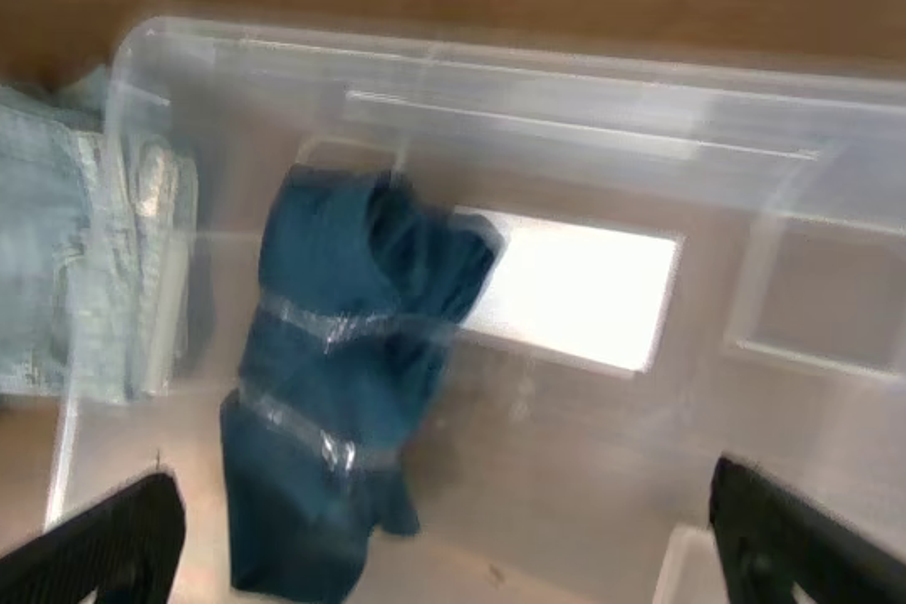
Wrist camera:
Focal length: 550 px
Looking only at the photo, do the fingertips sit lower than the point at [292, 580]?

Nope

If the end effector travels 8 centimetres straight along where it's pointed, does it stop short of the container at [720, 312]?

Yep

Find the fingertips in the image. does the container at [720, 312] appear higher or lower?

Higher

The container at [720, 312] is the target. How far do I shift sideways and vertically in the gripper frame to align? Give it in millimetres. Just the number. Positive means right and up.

[155, -53]

